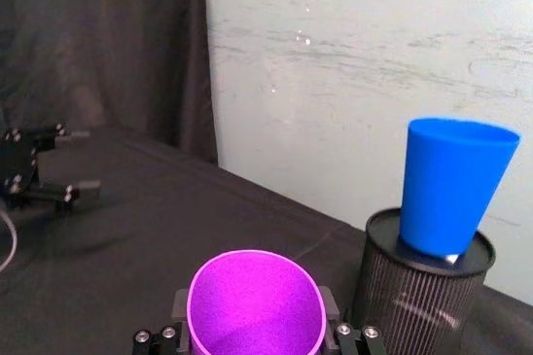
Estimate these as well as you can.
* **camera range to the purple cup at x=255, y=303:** 17.0 cm
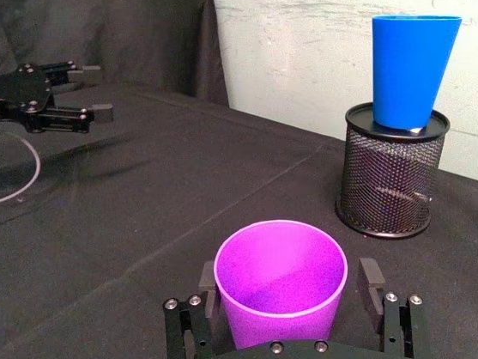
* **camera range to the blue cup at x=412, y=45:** 23.4 cm
